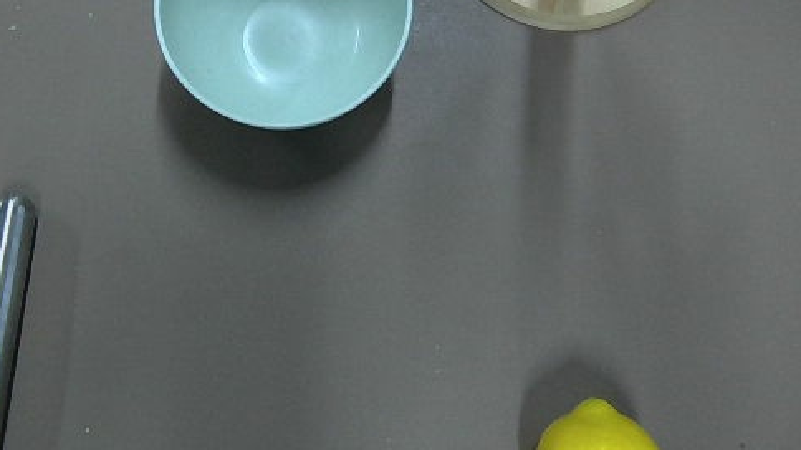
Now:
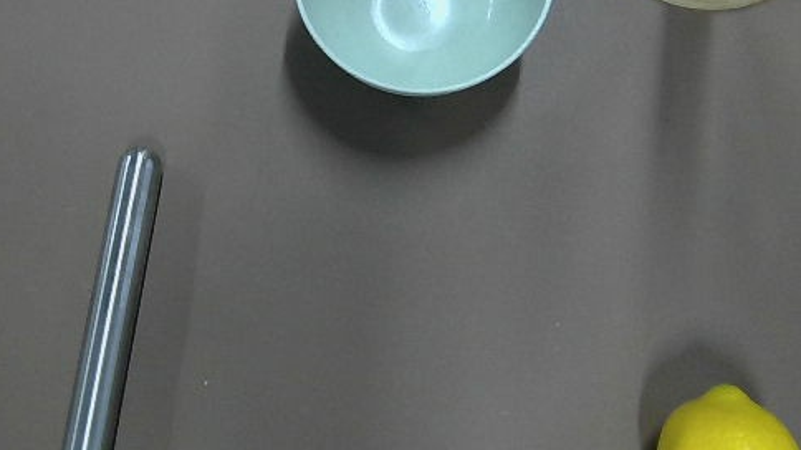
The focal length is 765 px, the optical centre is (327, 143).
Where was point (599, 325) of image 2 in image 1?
[477, 345]
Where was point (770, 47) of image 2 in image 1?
[629, 64]
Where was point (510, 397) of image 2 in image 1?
[393, 424]
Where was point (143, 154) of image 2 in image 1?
[14, 201]
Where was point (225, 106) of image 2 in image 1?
[100, 147]
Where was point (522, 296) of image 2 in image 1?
[401, 322]
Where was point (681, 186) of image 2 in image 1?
[550, 204]
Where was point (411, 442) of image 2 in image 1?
out of view
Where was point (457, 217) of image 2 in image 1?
[336, 247]
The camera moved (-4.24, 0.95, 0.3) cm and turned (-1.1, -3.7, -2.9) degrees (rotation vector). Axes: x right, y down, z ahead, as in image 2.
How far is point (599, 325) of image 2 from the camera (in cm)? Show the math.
Match in image 1: (477, 345)
Lens distortion: small
With the camera's turn undone = (477, 345) rotated by (1.1, 3.7, 2.9) degrees = (518, 341)
Shift in x = 518 − 599 = -81 px
Pixels from centre = 518 − 327 = 191 px
Depth = (focal length × move right − pixels from centre × move ahead) ÷ shift = (765 × (-4.24) − 191 × 0.3) ÷ (-81) = (-3243.6 − 57.3) ÷ (-81) = -3300.9 ÷ (-81) = 40.8 cm
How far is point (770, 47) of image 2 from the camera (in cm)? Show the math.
Match in image 1: (629, 64)
Lens distortion: small
With the camera's turn undone = (629, 64) rotated by (1.1, 3.7, 2.9) degrees = (692, 64)
Shift in x = 692 − 770 = -78 px
Pixels from centre = 692 − 327 = 365 px
Depth = (focal length × move right − pixels from centre × move ahead) ÷ shift = (765 × (-4.24) − 365 × 0.3) ÷ (-78) = (-3243.6 − 109.5) ÷ (-78) = -3353.1 ÷ (-78) = 43.0 cm
